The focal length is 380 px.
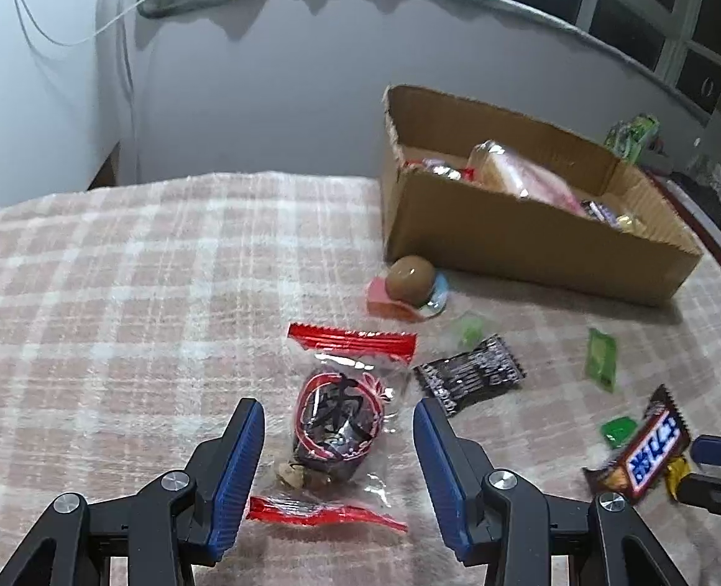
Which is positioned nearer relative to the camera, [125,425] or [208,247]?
[125,425]

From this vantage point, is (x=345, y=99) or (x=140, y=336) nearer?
(x=140, y=336)

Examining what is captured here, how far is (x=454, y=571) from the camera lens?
0.374 ft

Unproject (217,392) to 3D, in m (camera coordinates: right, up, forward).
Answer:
(-0.062, -0.043, 0.154)

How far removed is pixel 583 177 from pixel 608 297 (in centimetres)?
16.5

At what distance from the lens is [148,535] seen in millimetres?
54

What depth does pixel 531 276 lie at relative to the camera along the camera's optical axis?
0.760ft

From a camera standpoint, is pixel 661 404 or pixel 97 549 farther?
pixel 661 404

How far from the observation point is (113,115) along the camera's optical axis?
1.702 feet

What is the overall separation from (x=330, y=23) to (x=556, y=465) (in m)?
0.66

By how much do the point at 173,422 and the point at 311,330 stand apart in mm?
72

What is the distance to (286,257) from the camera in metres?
0.22

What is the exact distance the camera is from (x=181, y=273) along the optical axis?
197 millimetres

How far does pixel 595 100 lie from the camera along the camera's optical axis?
697 millimetres

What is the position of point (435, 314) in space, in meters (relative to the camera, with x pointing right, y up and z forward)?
(0.041, -0.012, 0.205)

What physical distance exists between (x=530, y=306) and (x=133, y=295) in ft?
0.76

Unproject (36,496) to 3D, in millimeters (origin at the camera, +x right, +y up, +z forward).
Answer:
(-134, -84, 99)

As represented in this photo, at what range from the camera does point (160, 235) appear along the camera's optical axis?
0.704 ft

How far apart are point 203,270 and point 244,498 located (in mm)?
147

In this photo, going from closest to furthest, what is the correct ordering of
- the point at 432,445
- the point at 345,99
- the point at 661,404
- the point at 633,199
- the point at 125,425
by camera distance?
1. the point at 432,445
2. the point at 125,425
3. the point at 661,404
4. the point at 633,199
5. the point at 345,99

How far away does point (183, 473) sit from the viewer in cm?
7.4

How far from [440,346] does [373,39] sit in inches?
23.29

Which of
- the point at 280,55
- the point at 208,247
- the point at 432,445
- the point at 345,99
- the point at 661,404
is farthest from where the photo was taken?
the point at 345,99
